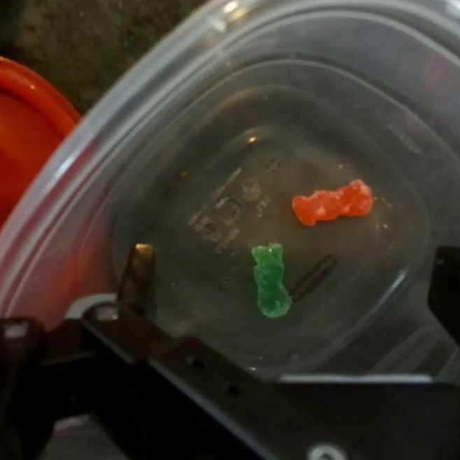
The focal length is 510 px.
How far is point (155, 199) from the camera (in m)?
0.20
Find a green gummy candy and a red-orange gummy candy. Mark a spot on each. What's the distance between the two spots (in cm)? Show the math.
Green gummy candy: at (271, 282), depth ≈ 20.1 cm
Red-orange gummy candy: at (331, 202), depth ≈ 19.4 cm
Difference across the image ≈ 3.8 cm
Depth difference = 20.1 - 19.4 = 0.7 cm
Straight-line distance = √(difference across the image² + depth difference²) = √(3.8² + 0.7²) = 3.9 cm
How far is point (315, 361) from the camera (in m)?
0.21
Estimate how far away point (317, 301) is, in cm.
20.9
